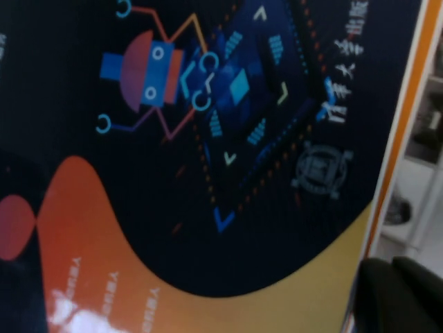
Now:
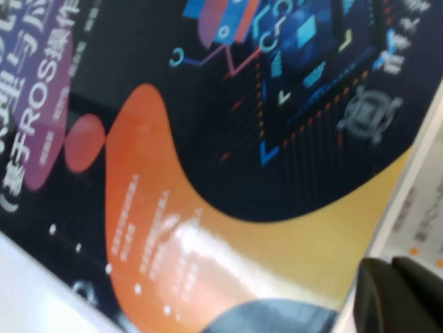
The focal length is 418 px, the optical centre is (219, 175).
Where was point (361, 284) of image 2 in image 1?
on the gripper
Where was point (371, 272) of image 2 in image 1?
on the gripper
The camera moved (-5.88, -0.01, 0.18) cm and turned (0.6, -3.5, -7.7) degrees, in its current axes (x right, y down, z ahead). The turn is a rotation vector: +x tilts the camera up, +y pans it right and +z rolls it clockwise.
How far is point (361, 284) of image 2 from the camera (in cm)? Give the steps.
Match in image 1: it moves with the camera, so can't triangulate
Estimated depth ≈ 11.4 cm
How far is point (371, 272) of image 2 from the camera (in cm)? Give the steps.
Match in image 1: it moves with the camera, so can't triangulate
Estimated depth ≈ 10.5 cm
